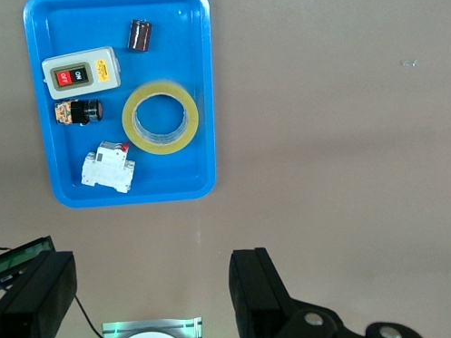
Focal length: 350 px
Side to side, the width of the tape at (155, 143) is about 11 centimeters.
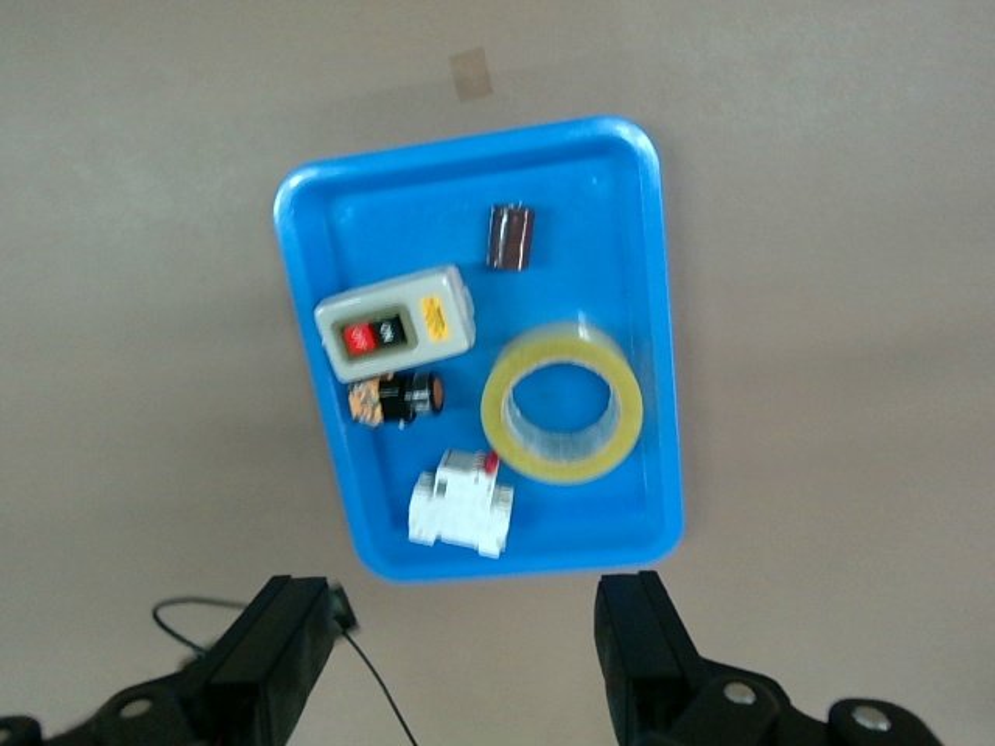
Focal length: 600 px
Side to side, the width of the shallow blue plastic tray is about 26 centimeters.
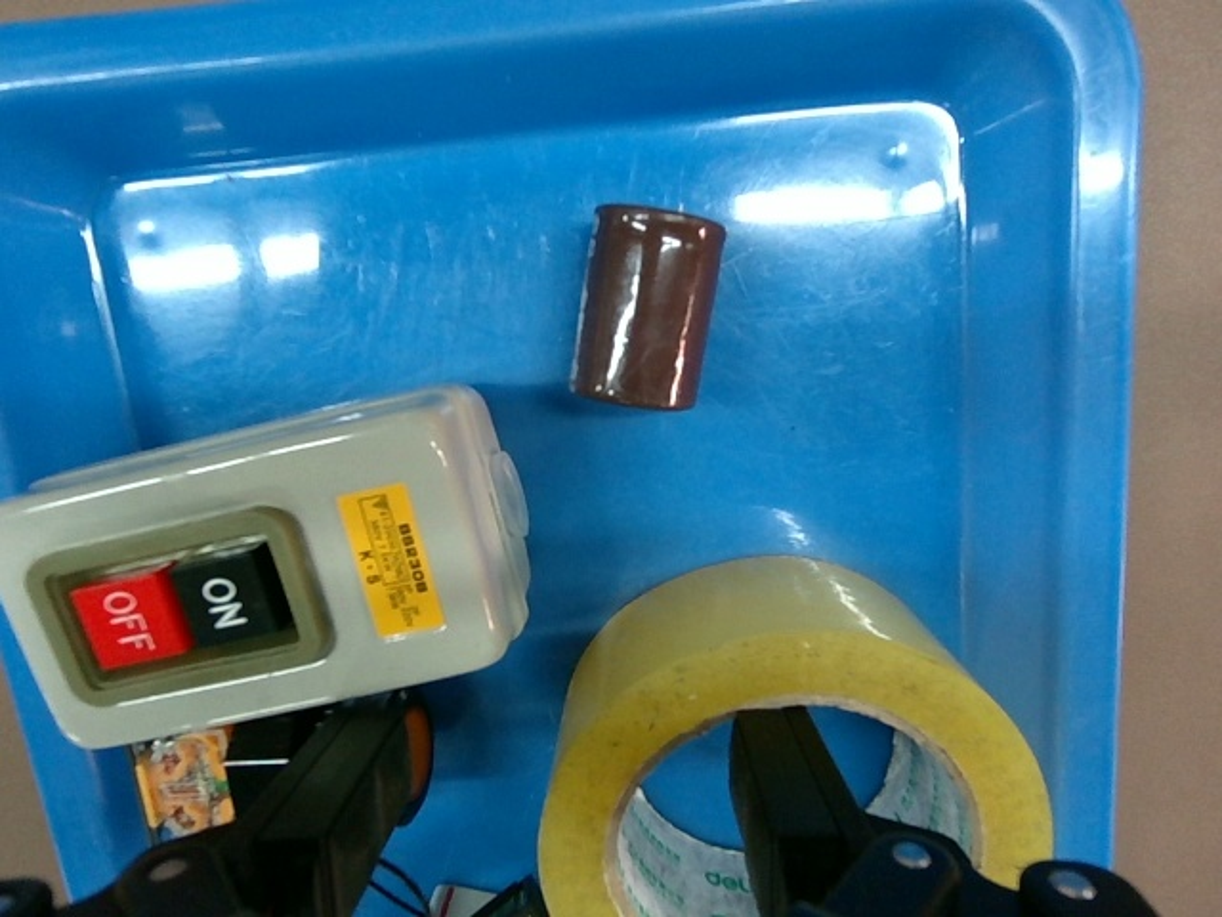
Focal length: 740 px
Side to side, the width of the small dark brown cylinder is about 3 centimeters.
